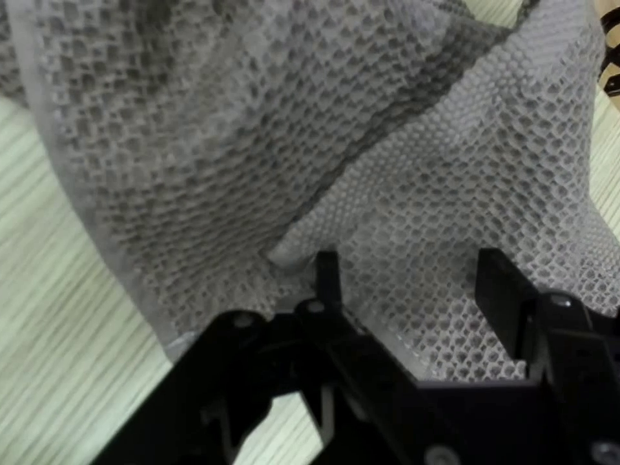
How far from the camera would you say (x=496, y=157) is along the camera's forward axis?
6.26 inches

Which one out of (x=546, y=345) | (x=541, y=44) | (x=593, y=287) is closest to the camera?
(x=546, y=345)

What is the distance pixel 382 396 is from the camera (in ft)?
0.271

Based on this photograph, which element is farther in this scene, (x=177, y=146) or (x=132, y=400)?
(x=132, y=400)

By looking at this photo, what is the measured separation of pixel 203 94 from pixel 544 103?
0.106 m

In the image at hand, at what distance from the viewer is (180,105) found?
0.138 m

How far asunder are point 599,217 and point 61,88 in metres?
0.217

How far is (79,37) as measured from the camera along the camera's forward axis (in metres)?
0.123

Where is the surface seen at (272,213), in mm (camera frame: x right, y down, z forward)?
(-13, -6, 160)

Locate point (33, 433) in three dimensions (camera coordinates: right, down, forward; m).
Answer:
(-0.091, 0.066, 0.158)

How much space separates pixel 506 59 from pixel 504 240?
6.2cm

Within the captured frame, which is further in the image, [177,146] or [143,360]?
[143,360]

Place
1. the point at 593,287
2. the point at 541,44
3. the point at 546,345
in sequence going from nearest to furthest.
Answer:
the point at 546,345 → the point at 541,44 → the point at 593,287

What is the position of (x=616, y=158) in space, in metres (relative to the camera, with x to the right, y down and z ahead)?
(0.142, -0.034, 0.213)

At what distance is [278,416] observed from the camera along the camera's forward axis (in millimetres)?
184

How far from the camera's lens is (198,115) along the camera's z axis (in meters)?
0.136

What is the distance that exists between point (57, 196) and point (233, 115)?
0.209 ft

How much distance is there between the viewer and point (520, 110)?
0.495 feet

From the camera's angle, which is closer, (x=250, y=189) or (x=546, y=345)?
(x=546, y=345)

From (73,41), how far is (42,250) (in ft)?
0.216

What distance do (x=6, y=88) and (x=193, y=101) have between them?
0.051 meters

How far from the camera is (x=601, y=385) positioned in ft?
0.270

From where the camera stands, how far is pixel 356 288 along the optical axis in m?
0.170
